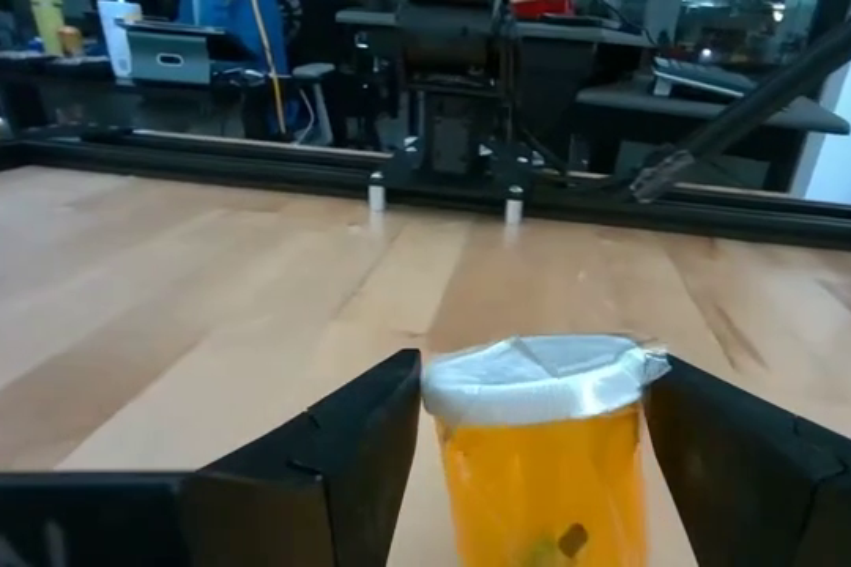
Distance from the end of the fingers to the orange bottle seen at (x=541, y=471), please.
The orange bottle seen at (x=541, y=471) is 22 millimetres away.
